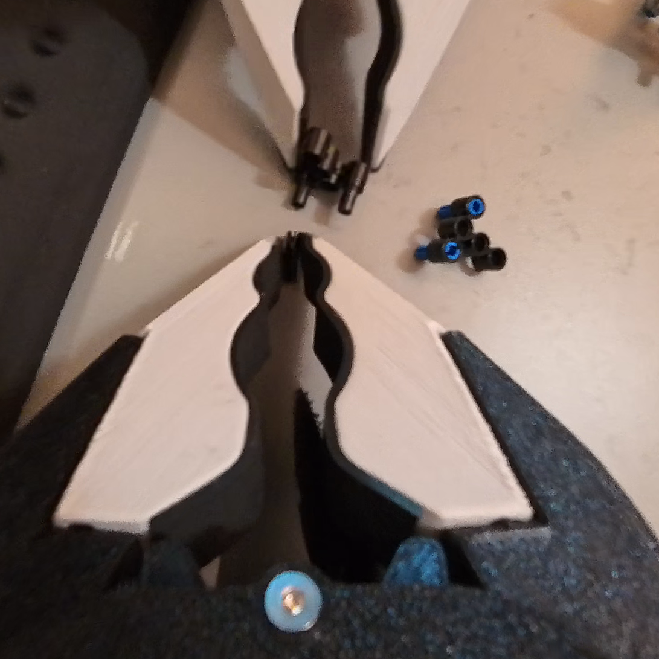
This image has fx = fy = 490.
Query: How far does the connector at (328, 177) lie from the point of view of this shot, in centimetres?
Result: It's roughly 15.0 cm from the lens.
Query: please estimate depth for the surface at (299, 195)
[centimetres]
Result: About 15.3 cm.
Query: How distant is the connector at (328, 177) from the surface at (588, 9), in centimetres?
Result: I get 12.3 cm.
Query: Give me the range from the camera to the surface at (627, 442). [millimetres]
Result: It's 161 mm away.
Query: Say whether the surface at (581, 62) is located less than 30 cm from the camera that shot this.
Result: yes
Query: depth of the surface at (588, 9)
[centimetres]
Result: About 17.8 cm.
